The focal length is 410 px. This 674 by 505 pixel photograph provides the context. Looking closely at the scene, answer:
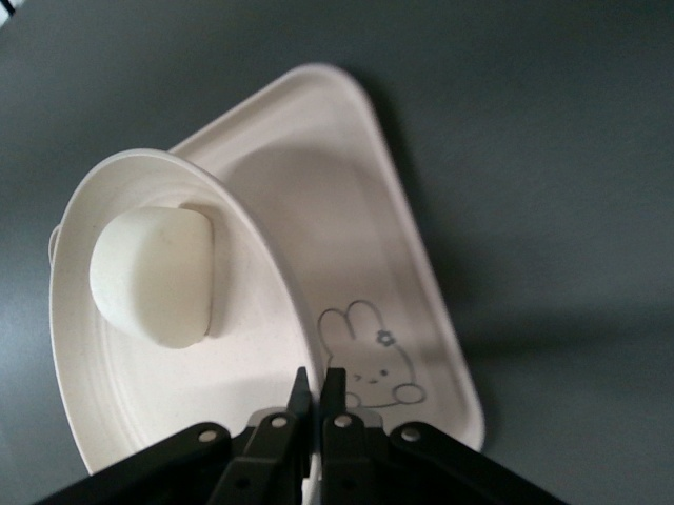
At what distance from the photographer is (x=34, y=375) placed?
0.409 metres

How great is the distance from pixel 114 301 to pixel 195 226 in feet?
0.150

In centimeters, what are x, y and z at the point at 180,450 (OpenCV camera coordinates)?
(-4.1, 5.1, 10.4)

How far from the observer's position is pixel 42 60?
303mm

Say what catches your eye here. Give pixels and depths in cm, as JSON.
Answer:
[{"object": "bun", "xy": [159, 276], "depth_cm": 16.8}, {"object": "tray", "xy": [348, 242], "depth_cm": 22.3}, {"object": "plate", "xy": [138, 390], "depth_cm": 23.3}]

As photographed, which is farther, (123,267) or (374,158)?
(374,158)

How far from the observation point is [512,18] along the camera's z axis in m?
0.170

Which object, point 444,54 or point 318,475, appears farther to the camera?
point 444,54

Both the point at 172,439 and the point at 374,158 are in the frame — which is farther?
the point at 374,158

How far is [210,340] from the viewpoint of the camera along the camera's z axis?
20.3cm

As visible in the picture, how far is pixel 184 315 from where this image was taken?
18.1 centimetres

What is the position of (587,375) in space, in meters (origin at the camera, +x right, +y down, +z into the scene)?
(0.114, 0.056, 0.186)

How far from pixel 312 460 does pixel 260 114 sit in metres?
0.176

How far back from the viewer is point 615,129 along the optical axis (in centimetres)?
16.3

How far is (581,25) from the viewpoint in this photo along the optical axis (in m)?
0.161

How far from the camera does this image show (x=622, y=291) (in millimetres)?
173

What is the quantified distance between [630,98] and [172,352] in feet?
0.793

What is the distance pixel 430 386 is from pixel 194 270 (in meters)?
0.136
